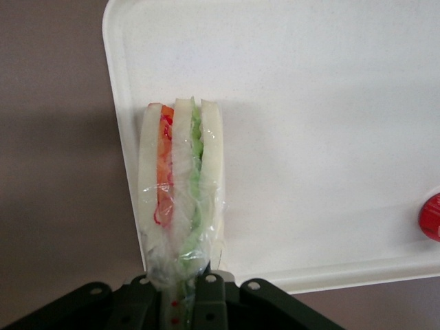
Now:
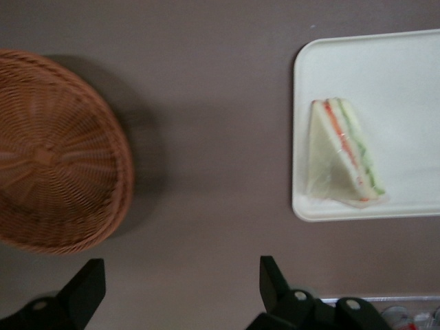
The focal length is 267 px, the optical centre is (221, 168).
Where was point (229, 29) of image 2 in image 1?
out of view
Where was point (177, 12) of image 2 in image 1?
out of view
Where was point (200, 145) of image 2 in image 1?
out of view
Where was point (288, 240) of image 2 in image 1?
out of view
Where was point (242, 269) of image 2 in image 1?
out of view
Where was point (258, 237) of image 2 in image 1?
out of view
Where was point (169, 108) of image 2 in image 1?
out of view
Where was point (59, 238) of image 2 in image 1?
out of view
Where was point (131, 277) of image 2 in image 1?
out of view
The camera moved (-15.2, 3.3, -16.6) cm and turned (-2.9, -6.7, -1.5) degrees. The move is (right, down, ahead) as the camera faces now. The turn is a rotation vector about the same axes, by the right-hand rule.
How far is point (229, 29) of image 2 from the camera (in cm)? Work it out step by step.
Match in image 1: out of view, so can't triangulate
Estimated depth ≈ 35.0 cm
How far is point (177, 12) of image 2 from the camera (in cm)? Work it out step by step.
Match in image 1: out of view, so can't triangulate
Estimated depth ≈ 34.5 cm
